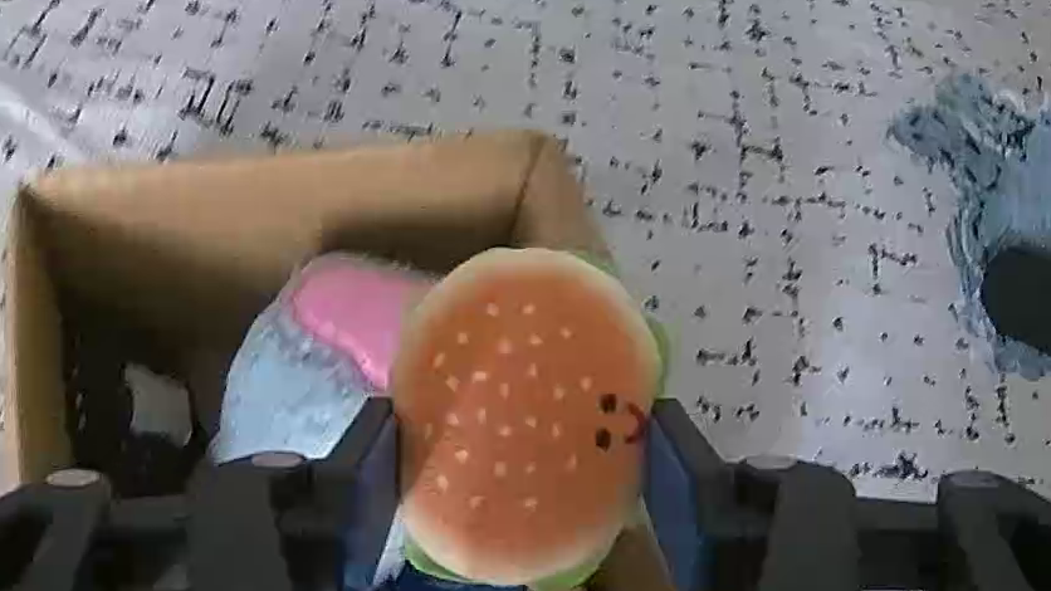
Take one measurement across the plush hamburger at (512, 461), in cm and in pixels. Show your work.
Actual size ≈ 5.5 cm
Endpoints: (495, 583), (543, 251)
Size in the image = sqrt((543 - 495)^2 + (583 - 251)^2) = 335 px
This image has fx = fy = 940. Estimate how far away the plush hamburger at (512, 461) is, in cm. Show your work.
Distance from the camera = focal length * actual size / size in the image = 940 * 5.5 / 335 = 15.4 cm
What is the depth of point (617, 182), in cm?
39.9
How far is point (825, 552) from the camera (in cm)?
8.1
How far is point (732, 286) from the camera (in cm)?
37.7
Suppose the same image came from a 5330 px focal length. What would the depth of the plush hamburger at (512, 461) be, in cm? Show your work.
Distance from the camera = focal length * actual size / size in the image = 5330 * 5.5 / 335 = 87.5 cm
